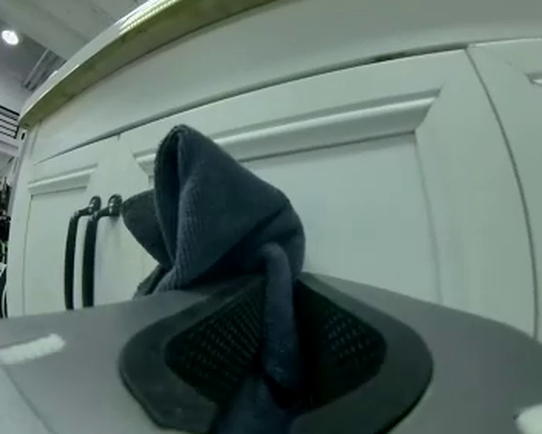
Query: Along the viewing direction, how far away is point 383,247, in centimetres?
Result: Roughly 11.0 cm from the viewpoint.
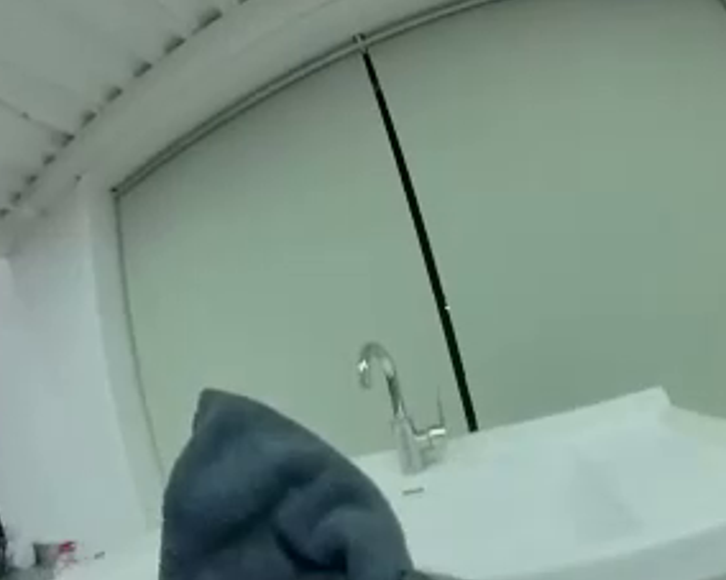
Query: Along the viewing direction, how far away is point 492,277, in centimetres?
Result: Roughly 144.8 cm from the viewpoint.
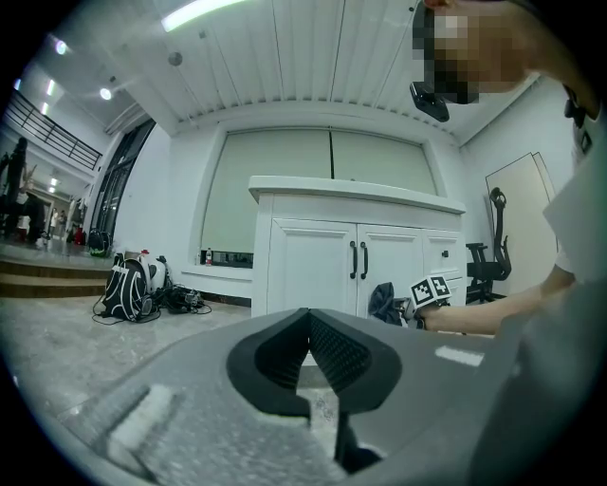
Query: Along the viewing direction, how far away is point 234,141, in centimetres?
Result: Roughly 189.2 cm from the viewpoint.
